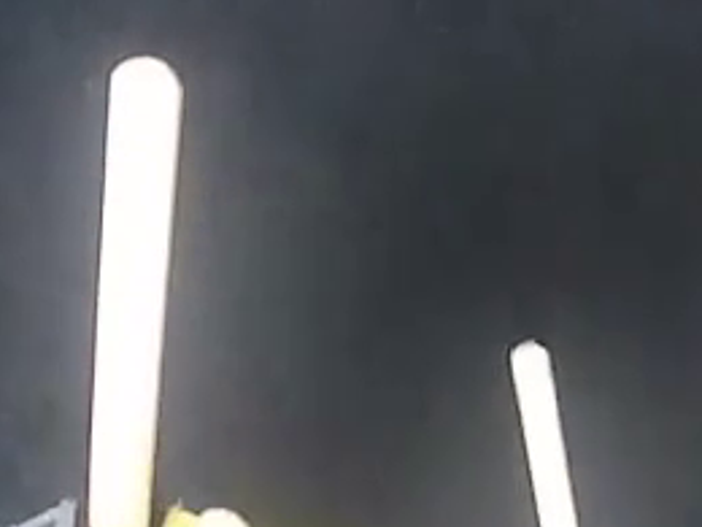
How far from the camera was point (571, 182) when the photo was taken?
181 mm

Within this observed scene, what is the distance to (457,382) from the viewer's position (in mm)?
184

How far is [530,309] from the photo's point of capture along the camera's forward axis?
184 millimetres

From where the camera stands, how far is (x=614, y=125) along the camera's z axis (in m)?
0.181

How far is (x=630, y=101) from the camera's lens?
0.181 meters

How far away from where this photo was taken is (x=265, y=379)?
182mm

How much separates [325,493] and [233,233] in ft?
0.137

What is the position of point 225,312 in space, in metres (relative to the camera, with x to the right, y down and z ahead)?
(-0.018, 0.007, 0.180)

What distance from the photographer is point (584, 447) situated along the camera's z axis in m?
0.187

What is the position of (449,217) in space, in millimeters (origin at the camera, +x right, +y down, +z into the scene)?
(14, -7, 181)

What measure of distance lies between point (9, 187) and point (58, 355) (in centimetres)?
2.5

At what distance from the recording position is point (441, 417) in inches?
7.27

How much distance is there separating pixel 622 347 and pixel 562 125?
0.111ft

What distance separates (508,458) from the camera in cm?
18.7

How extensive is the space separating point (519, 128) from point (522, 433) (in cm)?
4.5

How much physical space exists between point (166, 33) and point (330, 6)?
0.023 metres

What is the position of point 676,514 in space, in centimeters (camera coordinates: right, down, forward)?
(4.9, 3.8, 19.0)

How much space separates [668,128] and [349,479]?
2.68 inches
